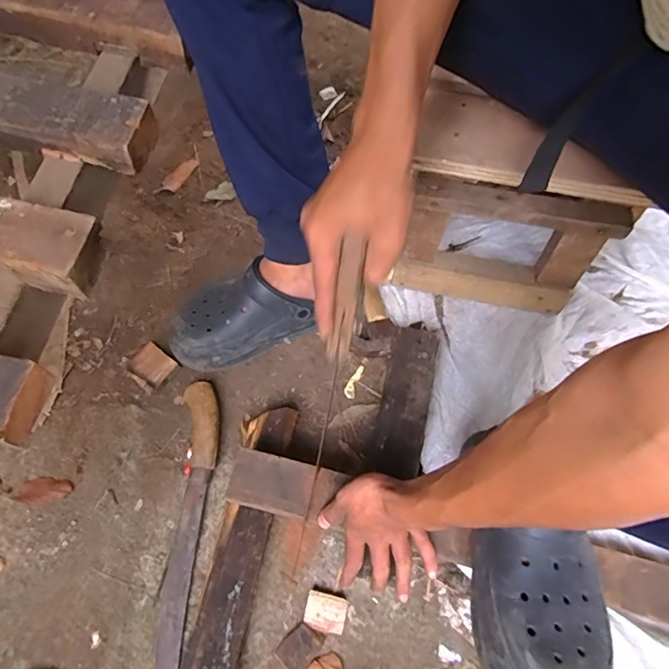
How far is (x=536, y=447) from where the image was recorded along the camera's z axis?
0.272m

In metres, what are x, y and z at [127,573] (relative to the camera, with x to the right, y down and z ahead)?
(-0.248, 0.286, 0.553)

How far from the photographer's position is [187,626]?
52.7 cm

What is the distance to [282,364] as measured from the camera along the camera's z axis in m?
0.682

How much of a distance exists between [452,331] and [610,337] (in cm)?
21.4

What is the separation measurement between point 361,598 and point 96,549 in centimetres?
32.5

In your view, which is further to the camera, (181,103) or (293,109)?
(181,103)

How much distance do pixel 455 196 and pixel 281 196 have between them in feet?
0.649

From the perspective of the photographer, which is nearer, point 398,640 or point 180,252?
point 398,640

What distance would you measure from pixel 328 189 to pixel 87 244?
194 millimetres

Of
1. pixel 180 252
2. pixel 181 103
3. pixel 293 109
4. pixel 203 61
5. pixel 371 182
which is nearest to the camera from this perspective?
pixel 371 182

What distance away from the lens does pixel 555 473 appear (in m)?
0.255

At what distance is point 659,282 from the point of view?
0.735m

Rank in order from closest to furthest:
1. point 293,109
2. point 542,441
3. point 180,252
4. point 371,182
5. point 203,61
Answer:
1. point 542,441
2. point 371,182
3. point 203,61
4. point 293,109
5. point 180,252

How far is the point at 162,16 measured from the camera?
468mm

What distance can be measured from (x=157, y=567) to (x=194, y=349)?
26.8 cm

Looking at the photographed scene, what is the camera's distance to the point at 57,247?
0.364 meters

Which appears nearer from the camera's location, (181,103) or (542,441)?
(542,441)

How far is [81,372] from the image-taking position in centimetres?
66.0

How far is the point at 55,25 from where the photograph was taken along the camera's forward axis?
1.564ft

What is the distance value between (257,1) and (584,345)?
57.9 cm

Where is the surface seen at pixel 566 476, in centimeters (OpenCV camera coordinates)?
(11.9, 7.3, 24.9)

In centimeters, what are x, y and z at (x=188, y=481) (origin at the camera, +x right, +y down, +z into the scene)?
(-18.7, 18.8, 59.9)
